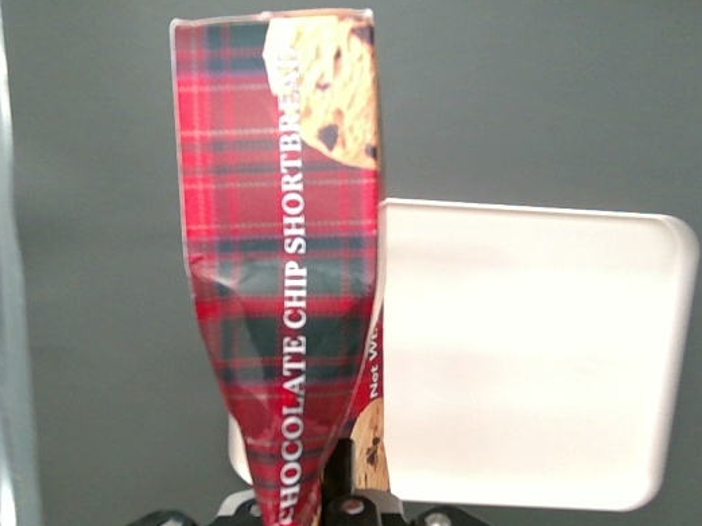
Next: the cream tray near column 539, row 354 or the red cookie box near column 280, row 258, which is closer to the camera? the red cookie box
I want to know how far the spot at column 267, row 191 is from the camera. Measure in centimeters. approx. 8.9 cm
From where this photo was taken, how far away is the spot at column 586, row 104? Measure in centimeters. approx. 41.6 cm
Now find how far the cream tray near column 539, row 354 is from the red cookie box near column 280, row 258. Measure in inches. approx. 15.7 in
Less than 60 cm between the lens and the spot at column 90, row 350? yes
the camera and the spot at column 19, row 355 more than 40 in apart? no
